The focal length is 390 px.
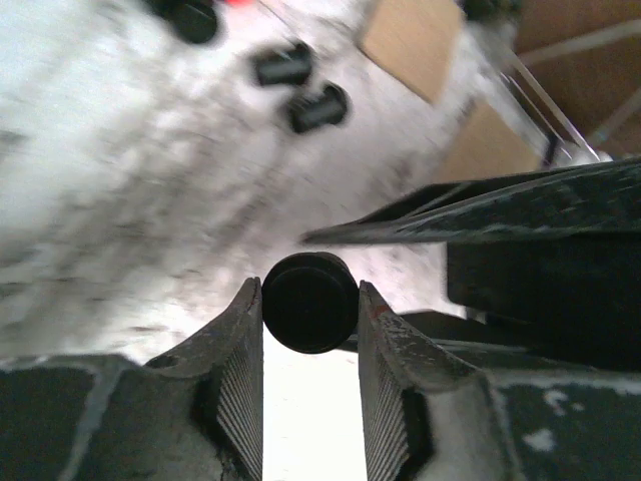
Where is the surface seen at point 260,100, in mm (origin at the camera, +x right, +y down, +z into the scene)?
(-48, -113, 314)

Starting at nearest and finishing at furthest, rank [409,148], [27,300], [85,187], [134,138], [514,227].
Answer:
[514,227] < [27,300] < [85,187] < [134,138] < [409,148]

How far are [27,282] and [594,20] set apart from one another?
20.10 inches

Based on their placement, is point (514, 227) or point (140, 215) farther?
point (140, 215)

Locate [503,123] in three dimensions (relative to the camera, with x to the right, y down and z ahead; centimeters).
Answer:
(20.5, -13.3, 43.7)

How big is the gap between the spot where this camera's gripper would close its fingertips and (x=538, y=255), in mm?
92

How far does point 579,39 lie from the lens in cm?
38.5

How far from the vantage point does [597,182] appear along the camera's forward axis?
120 mm

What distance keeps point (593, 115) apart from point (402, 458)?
49.4cm

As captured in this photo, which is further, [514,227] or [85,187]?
[85,187]

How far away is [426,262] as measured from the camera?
350 millimetres

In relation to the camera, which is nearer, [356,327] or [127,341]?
[356,327]

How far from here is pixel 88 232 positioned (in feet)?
0.78

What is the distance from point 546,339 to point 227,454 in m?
0.12

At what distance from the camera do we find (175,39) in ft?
0.96

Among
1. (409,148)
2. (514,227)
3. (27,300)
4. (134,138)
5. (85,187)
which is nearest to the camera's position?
(514,227)

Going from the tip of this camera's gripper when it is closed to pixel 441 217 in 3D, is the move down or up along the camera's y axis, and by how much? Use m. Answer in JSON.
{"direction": "up", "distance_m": 0.027}

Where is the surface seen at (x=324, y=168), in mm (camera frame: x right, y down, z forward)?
(3, -61, 326)

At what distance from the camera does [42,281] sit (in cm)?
22.1

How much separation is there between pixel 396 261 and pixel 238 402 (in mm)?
265

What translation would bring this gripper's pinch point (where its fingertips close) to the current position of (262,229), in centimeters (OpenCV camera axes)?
(-3.6, -2.7, 13.9)

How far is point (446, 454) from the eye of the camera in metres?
0.05

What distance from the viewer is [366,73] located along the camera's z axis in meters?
0.37

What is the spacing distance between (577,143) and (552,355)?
0.42 meters

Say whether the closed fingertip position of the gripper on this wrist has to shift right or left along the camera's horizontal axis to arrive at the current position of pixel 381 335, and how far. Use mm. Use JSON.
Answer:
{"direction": "right", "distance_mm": 21}

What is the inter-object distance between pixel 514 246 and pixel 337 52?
0.28 metres

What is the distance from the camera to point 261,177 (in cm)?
29.8
